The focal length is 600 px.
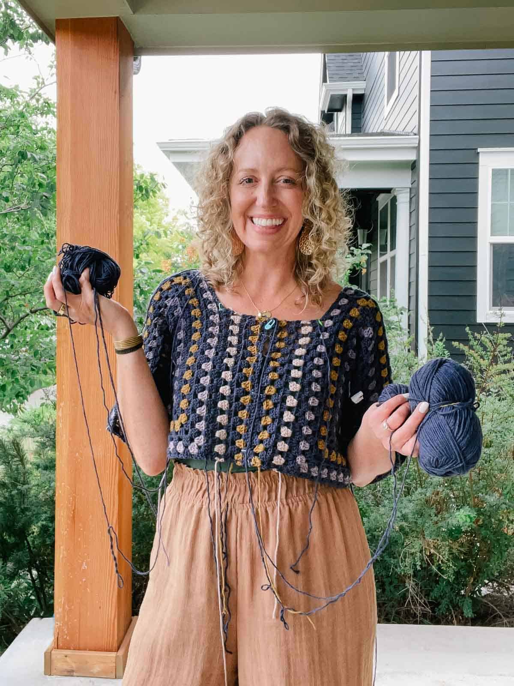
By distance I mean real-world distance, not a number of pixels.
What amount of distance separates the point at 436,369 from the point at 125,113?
1589 millimetres

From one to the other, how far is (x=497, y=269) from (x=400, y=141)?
1412mm

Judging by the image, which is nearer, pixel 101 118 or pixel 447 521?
pixel 101 118

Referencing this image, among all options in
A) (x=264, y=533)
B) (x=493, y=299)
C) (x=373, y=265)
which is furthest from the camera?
(x=373, y=265)

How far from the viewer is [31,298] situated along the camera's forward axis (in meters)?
3.64

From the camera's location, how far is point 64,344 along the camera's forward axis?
6.76ft

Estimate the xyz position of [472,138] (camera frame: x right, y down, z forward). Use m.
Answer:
(1.87, -1.77, 5.22)

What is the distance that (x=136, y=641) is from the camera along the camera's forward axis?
111 centimetres

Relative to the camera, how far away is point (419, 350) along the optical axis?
514 cm

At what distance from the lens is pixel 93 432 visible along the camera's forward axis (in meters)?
2.08

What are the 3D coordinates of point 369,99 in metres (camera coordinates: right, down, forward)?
(1.55, -3.36, 8.30)

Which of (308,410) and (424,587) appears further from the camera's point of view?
(424,587)

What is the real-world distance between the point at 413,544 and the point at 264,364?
6.42 feet

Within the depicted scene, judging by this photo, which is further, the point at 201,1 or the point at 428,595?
the point at 428,595

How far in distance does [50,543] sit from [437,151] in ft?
14.3

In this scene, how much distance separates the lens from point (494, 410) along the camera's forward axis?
10.1 ft

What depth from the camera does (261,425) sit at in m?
1.15

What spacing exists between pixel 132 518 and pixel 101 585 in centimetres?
73

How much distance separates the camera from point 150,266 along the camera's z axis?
4188 mm

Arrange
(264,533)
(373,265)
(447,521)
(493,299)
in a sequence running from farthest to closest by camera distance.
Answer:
(373,265) > (493,299) > (447,521) > (264,533)

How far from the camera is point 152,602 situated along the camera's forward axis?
1127 mm

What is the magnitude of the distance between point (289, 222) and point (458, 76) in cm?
479

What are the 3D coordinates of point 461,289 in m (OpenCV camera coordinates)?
(1.77, -0.47, 5.22)
